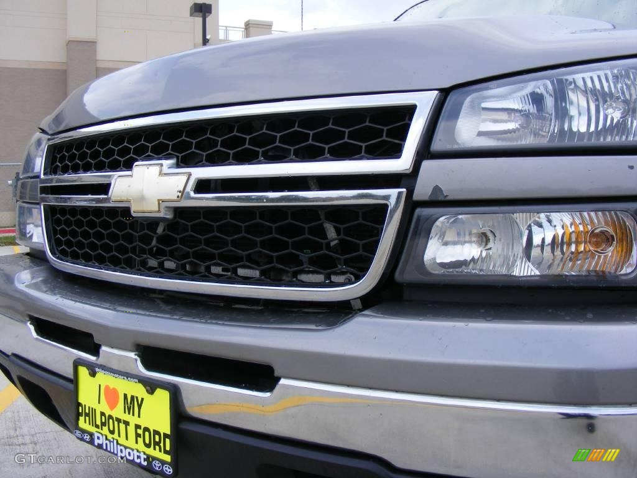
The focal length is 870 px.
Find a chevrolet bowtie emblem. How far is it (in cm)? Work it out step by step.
Pixel: (148, 187)
Edge pixels: (111, 192), (187, 182)
Size in pixels = sqrt((187 - 111)^2 + (192 - 182)^2) = 77 px
Real size: about 20.1 cm
Depth = focal length * real size / size in pixels = 870 * 20.1 / 77 = 227.1 cm
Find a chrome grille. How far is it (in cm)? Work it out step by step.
Pixel: (240, 196)
Edge pixels: (46, 216), (409, 171)
Size in pixels = sqrt((409 - 46)^2 + (216 - 171)^2) = 366 px
Real size: about 91.7 cm
Depth = focal length * real size / size in pixels = 870 * 91.7 / 366 = 218.0 cm
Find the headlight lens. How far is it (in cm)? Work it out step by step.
Pixel: (29, 226)
Edge pixels: (25, 203), (33, 248)
Size in pixels = sqrt((33 - 25)^2 + (248 - 203)^2) = 46 px
Real size: about 15.1 cm
Depth = focal length * real size / size in pixels = 870 * 15.1 / 46 = 285.6 cm
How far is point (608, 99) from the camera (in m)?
1.91
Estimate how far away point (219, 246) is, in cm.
231.7
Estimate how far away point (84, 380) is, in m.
2.35
